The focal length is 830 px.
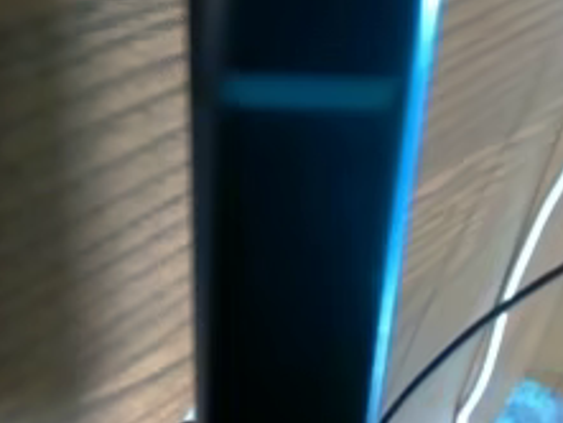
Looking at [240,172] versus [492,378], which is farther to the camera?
[492,378]

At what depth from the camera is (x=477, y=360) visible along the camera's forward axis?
0.604 m

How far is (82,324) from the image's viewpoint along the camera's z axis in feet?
0.498

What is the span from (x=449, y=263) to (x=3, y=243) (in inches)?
11.91

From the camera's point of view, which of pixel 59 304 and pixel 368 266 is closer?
pixel 368 266

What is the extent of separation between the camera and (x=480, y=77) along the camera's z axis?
31.4 centimetres

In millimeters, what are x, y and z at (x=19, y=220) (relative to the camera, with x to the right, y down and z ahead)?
(-40, 1, 125)

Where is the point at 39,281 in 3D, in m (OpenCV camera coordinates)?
(-0.040, 0.011, 0.136)

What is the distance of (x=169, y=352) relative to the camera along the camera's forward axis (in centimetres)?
18.6

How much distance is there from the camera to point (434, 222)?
1.130ft

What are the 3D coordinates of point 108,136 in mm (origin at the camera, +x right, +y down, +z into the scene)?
(-29, -13, 136)

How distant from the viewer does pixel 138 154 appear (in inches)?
5.72

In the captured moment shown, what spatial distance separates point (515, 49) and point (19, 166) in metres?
0.265

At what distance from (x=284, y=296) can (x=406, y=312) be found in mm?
323

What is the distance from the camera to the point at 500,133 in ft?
1.246

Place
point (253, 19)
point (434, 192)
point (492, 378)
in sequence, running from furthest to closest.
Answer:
point (492, 378), point (434, 192), point (253, 19)

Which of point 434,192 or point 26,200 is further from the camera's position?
point 434,192

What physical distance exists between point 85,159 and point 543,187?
0.460 m

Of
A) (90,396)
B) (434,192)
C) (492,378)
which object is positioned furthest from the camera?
(492,378)

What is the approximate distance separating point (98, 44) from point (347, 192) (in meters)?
0.090

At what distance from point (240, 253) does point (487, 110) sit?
12.37 inches

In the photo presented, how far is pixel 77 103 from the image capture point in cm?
12.6

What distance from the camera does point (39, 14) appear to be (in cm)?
11.1
